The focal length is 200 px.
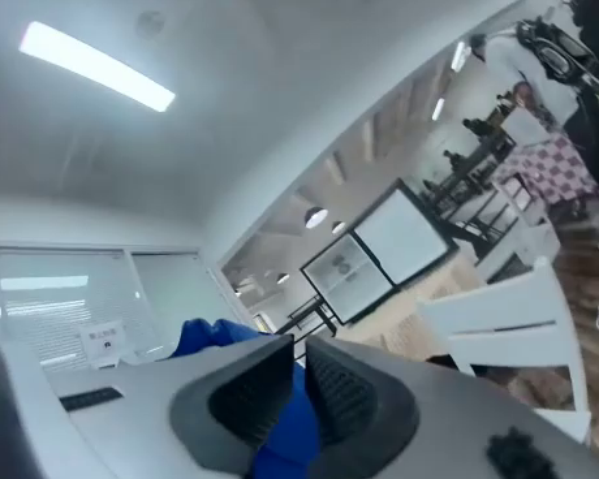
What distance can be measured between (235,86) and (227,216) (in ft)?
5.55

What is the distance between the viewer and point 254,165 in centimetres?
238.8

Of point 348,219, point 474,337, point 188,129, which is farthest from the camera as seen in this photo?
point 348,219

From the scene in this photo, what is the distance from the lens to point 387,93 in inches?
70.82

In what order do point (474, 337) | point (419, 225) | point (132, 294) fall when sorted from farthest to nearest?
point (132, 294) → point (419, 225) → point (474, 337)

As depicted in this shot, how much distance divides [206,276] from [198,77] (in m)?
2.34

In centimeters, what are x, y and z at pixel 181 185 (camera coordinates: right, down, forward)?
(-171.2, -78.0, 255.3)

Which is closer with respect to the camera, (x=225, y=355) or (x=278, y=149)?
(x=225, y=355)

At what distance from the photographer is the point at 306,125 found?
215.2 cm

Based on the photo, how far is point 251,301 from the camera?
5082mm

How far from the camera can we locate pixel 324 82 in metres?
2.11

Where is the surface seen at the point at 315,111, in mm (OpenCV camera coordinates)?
(193, -1558, 2121)

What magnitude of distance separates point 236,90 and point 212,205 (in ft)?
5.14

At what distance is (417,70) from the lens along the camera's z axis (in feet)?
5.52

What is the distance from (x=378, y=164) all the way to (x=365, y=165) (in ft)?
1.21

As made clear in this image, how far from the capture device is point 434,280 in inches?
31.28

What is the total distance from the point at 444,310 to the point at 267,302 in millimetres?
5183

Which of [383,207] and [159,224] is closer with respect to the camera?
[383,207]

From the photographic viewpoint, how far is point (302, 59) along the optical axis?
226.7cm

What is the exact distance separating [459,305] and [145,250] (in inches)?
92.05

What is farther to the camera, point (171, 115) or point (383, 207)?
point (171, 115)

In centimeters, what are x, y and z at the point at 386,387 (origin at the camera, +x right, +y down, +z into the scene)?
(2.9, 5.0, 5.4)

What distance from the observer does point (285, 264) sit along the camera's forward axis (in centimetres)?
528.2
